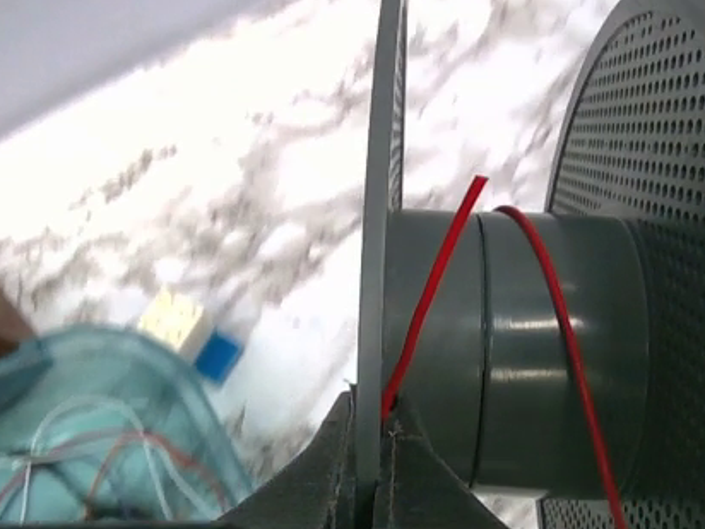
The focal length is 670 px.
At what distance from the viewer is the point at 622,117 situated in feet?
0.61

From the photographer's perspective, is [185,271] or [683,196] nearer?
[683,196]

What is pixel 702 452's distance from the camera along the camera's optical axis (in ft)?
0.42

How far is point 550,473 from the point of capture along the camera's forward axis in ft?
0.54

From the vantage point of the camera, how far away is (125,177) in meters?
0.55

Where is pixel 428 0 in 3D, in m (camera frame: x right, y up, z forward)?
(0.068, 0.231, 0.606)

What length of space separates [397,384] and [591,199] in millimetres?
101

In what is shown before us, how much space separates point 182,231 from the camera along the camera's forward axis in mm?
538

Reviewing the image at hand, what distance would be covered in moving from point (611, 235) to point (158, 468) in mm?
394

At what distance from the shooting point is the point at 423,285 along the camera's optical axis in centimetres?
15.8

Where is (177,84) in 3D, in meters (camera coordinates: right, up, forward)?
(-0.144, 0.148, 0.582)

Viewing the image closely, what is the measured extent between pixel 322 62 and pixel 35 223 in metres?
0.27

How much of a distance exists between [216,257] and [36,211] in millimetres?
146

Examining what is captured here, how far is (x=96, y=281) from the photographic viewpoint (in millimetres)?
526

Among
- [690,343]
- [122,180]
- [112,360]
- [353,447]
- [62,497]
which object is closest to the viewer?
[353,447]

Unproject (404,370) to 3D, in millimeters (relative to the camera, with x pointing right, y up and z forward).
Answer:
(12, -24, 147)

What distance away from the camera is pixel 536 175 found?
0.55 metres

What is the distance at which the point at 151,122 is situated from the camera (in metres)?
0.57

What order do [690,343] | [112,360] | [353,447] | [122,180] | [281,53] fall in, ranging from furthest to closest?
[281,53]
[122,180]
[112,360]
[690,343]
[353,447]

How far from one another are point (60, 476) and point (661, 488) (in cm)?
43.8

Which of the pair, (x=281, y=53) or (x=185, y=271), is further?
(x=281, y=53)

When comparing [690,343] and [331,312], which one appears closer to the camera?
[690,343]

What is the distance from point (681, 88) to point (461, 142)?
0.42m
